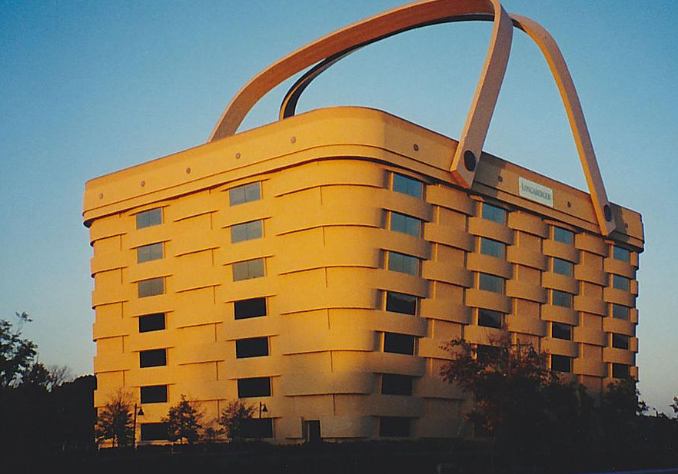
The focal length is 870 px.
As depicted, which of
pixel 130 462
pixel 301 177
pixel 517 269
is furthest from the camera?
pixel 517 269

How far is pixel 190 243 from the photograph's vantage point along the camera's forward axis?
213 feet

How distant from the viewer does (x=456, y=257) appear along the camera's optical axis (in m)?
62.6

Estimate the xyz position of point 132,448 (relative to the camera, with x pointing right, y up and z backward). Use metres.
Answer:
(-13.93, -14.27, -59.17)

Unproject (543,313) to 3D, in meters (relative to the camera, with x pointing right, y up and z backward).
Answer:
(16.61, -6.23, -70.50)

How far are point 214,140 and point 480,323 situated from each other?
24195 mm

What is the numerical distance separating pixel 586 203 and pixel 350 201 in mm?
29437

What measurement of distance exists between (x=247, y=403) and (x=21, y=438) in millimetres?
16894

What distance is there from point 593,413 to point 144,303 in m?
37.3

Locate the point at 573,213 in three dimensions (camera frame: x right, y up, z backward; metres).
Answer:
(20.11, 1.98, -74.60)

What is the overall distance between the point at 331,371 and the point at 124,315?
2222cm

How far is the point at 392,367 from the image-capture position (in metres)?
56.5

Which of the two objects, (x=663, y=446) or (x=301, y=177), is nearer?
(x=301, y=177)

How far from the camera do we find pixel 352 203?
184ft

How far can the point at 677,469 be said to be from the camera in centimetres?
5682

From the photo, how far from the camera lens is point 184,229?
65451 mm

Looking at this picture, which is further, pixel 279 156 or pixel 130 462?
pixel 279 156

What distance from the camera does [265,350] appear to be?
59.2 metres

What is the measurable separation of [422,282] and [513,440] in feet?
77.9

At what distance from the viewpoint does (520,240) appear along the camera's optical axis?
69.2 metres

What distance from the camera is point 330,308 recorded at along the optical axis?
183 ft

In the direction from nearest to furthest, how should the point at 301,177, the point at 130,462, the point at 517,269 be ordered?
the point at 130,462, the point at 301,177, the point at 517,269

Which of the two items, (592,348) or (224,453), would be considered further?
(592,348)
